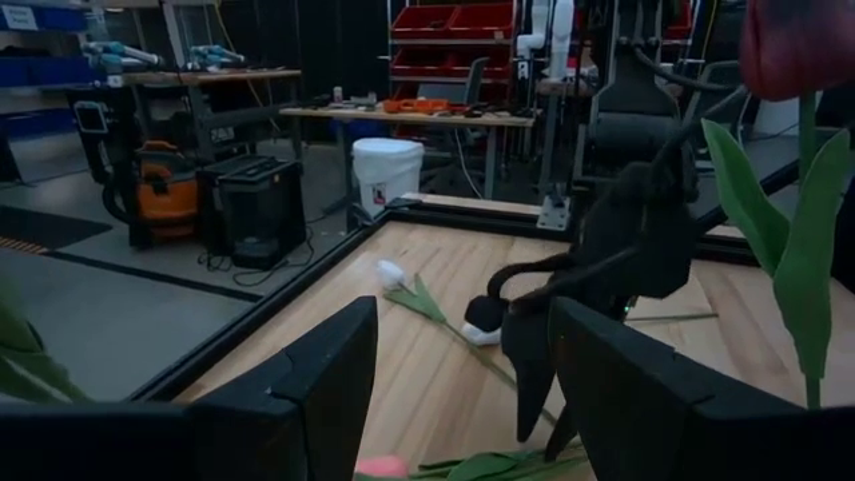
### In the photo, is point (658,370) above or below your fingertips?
below

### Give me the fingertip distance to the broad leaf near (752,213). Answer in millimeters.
144mm

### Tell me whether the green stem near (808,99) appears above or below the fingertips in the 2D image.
above

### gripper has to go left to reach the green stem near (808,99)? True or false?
false

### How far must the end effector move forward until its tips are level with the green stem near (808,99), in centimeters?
6.6cm

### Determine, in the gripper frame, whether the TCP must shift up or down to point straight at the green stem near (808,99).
up

